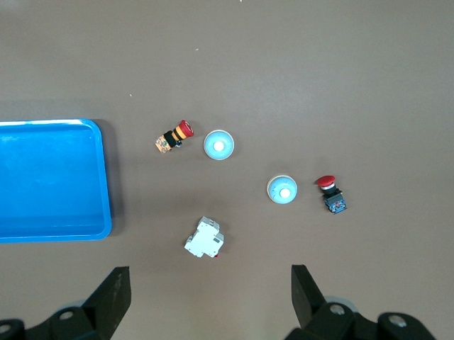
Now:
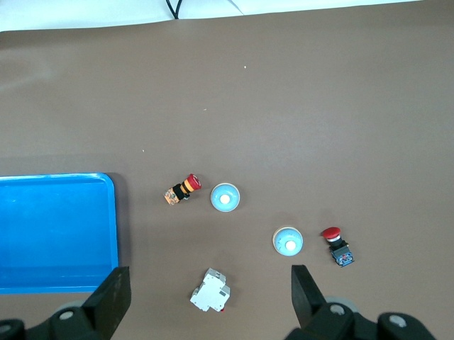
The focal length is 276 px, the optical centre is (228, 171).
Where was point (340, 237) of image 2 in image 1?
[334, 185]
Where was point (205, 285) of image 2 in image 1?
[199, 232]
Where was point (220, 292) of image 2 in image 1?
[214, 239]
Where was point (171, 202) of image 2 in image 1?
[162, 149]
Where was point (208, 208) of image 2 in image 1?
[202, 156]
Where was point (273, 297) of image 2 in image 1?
[266, 244]
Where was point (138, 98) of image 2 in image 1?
[122, 36]
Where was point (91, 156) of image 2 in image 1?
[74, 101]
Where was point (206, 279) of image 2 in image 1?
[199, 227]
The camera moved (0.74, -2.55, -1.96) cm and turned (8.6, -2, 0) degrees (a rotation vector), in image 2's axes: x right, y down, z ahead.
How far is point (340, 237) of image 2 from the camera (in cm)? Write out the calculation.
Same point in image 1: (334, 185)
Lens distortion: small
Corrected for the turn = (334, 185) rotated by (-8.6, 2, 0) degrees = (347, 228)
Shift in y = 228 - 237 = -9 px, too small to triangulate
Depth ≈ 57.4 cm
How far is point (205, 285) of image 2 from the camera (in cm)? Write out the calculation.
Same point in image 1: (199, 232)
Lens distortion: small
Corrected for the turn = (199, 232) rotated by (-8.6, 2, 0) degrees = (208, 277)
Shift in y = 277 - 285 = -8 px, too small to triangulate
Depth ≈ 58.4 cm
